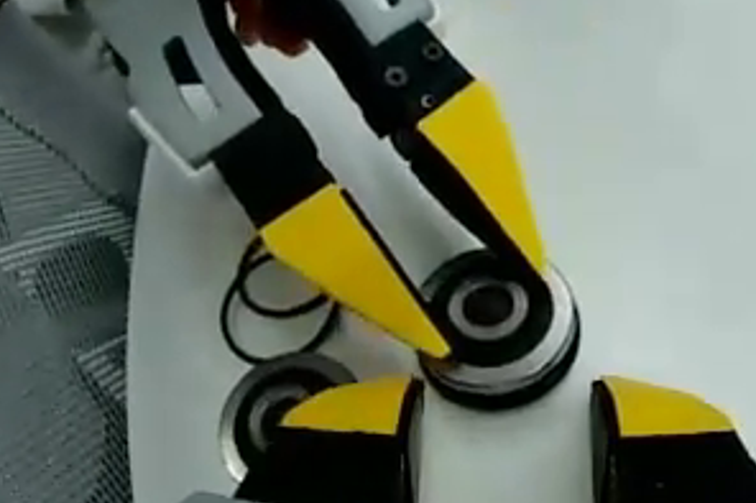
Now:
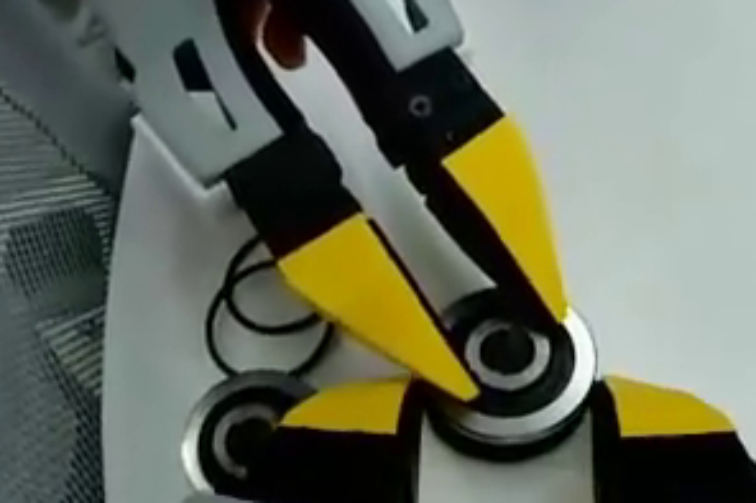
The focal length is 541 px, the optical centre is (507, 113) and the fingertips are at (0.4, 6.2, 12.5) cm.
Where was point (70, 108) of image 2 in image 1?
[86, 132]
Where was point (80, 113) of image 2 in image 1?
[96, 136]
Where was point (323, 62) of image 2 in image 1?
[315, 52]
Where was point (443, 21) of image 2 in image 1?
out of view
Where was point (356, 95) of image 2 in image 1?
[342, 76]
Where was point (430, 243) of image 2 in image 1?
[416, 209]
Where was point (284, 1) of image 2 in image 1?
out of view
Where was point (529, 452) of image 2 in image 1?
[512, 401]
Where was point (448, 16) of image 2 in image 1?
out of view
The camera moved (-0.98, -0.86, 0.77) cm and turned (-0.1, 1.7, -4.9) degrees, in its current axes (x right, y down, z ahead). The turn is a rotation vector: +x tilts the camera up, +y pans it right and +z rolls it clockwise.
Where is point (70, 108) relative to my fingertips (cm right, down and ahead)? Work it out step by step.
In image 1: (86, 132)
Lens distortion: too large to triangulate
Estimated depth ≈ 20.5 cm
Right of the camera ≈ -21.8 cm
Down from the camera ≈ -0.3 cm
Offset = (right, down, depth) − fingertips = (-21.8, -0.3, 20.5) − (0.4, 6.2, 12.5) = (-22.2, -6.5, 8.0) cm
Is that point where the fingertips would close? no
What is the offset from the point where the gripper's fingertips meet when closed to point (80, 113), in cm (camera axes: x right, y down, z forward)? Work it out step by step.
In image 1: (96, 136)
Lens distortion: too large to triangulate
Estimated depth ≈ 21.1 cm
Right of the camera ≈ -21.6 cm
Down from the camera ≈ 0.0 cm
Offset = (right, down, depth) − fingertips = (-21.6, 0.0, 21.1) − (0.4, 6.2, 12.5) = (-22.0, -6.2, 8.6) cm
Is that point where the fingertips would close? no
